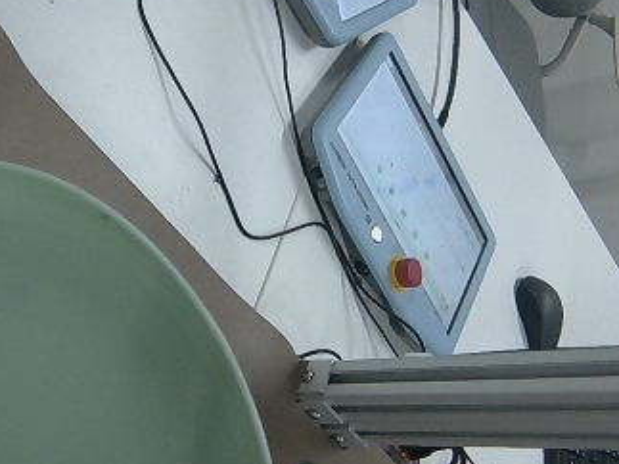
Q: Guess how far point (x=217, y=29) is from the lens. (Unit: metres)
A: 0.774 metres.
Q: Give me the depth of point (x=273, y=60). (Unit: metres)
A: 0.833 metres.
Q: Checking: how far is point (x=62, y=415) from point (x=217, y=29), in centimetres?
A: 58.1 centimetres.
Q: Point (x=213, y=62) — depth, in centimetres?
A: 76.3 centimetres.
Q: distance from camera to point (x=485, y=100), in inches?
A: 47.2 inches.
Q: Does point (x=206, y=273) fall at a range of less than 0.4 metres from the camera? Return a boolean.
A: False
